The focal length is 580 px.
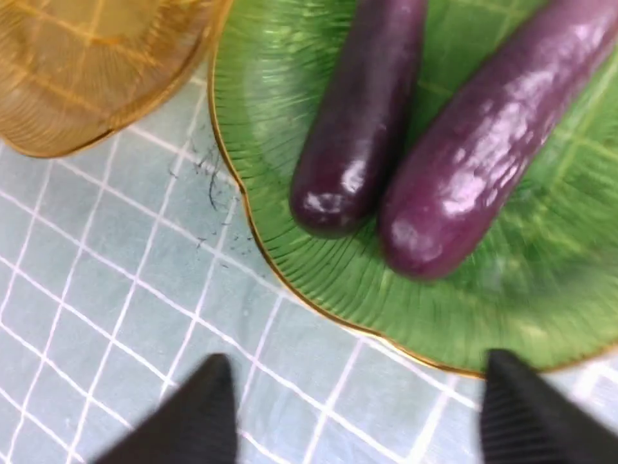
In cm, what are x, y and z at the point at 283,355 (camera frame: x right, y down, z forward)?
(-1.3, 6.3, 29.9)

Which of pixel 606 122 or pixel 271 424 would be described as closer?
pixel 606 122

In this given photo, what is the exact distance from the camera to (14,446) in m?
0.390

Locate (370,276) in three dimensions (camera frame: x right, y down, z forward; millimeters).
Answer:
(27, 20, 259)

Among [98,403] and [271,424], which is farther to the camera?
[98,403]

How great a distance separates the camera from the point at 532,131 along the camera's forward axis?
0.681 ft

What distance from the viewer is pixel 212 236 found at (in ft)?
1.049

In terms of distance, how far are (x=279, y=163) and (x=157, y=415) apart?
20.0 centimetres

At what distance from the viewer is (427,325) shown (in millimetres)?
243

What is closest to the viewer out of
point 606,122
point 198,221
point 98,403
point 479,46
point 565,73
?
point 565,73

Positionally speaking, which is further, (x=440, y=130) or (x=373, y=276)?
(x=373, y=276)

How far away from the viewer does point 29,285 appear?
15.22 inches

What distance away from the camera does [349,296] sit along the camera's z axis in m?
0.256

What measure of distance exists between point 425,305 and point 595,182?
3.35 inches

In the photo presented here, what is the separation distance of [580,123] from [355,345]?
14.1 cm

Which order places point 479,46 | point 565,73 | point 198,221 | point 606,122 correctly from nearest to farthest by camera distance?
point 565,73 → point 606,122 → point 479,46 → point 198,221

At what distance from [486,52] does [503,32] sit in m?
0.010

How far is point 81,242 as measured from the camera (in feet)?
1.203

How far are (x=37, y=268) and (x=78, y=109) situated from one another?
10.5 centimetres

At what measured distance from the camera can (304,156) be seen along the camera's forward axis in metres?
0.252

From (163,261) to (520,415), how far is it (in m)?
0.274

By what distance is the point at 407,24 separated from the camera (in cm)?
23.8

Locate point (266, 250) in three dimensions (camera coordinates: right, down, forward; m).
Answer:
(-0.019, 0.008, 0.265)
